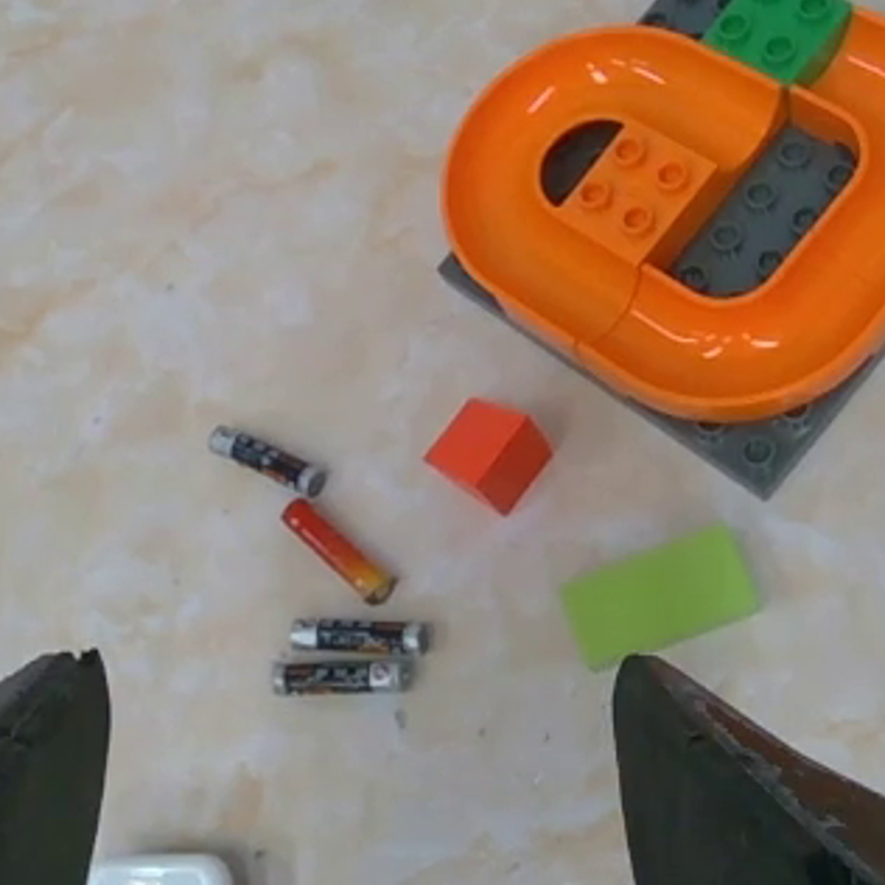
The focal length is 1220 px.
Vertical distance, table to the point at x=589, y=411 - 0.0 cm
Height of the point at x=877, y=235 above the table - 2.5 cm
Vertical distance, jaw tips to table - 20.9 cm
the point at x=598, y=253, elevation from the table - 2.8 cm
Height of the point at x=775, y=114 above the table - 2.4 cm
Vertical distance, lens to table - 34.7 cm
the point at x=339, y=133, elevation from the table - 0.0 cm
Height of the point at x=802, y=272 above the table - 2.5 cm
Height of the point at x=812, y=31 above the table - 3.1 cm
